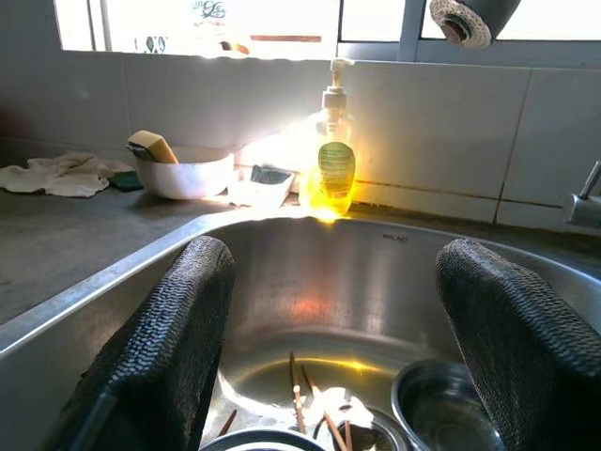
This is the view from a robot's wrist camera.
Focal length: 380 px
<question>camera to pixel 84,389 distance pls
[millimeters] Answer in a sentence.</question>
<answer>From where the picture was taken, pixel 84,389 is about 54 millimeters away.</answer>
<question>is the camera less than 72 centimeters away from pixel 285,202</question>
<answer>yes</answer>
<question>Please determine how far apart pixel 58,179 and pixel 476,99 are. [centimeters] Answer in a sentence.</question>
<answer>The distance of pixel 58,179 from pixel 476,99 is about 60.1 centimeters.</answer>
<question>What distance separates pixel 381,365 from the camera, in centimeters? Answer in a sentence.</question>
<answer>The depth of pixel 381,365 is 51.2 centimeters.</answer>
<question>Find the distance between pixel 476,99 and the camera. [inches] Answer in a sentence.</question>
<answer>Pixel 476,99 appears at a camera distance of 18.5 inches.</answer>
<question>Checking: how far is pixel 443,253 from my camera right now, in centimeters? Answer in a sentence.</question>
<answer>The camera sees pixel 443,253 at a depth of 10.1 centimeters.</answer>
